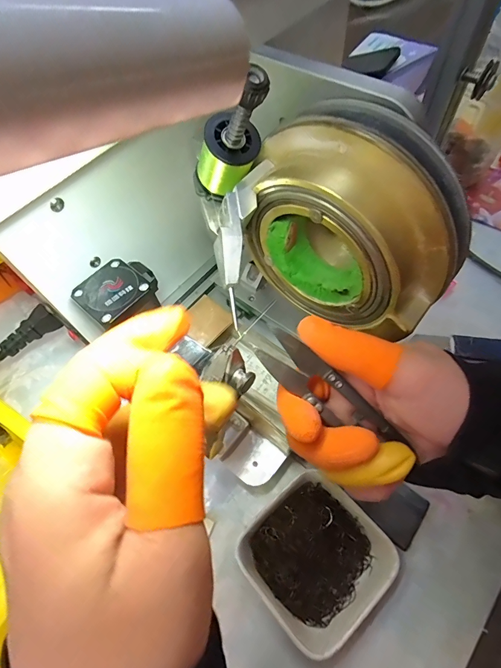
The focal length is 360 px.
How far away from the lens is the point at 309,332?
160mm

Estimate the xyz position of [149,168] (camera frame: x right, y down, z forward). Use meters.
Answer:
(-0.069, -0.113, 0.246)

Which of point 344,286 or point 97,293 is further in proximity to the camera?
point 97,293

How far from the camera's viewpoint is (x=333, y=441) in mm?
162

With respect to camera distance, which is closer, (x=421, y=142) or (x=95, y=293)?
(x=421, y=142)

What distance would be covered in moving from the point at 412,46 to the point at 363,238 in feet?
1.673

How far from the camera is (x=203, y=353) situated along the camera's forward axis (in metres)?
0.192

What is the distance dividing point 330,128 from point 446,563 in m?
0.273

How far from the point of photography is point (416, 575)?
9.48 inches

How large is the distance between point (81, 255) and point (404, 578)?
0.308 m

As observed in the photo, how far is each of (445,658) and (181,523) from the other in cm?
24.2

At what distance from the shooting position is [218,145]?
0.168 m

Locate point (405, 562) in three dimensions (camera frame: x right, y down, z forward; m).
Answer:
(0.105, 0.155, 0.245)

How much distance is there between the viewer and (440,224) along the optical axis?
150 millimetres

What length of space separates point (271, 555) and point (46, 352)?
0.862ft

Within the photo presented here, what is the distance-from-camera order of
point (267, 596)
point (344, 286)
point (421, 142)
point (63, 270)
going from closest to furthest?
point (421, 142) < point (344, 286) < point (267, 596) < point (63, 270)

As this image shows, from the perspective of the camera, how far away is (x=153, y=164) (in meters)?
0.245

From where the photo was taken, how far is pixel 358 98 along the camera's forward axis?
15.5 centimetres

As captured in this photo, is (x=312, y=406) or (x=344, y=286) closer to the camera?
(x=312, y=406)

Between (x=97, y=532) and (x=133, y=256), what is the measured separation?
21.8cm

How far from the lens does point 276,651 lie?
0.749 feet

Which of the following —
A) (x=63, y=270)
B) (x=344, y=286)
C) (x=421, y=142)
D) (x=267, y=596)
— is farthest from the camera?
(x=63, y=270)

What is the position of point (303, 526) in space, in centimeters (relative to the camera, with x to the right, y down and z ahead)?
(3.6, 13.0, 24.4)
